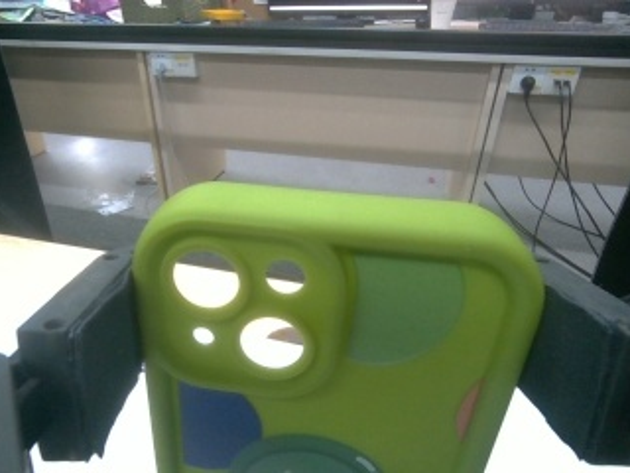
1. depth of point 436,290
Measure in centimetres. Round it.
roughly 8 cm
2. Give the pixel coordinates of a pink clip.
not in frame
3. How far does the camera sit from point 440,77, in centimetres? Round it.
roughly 136 cm
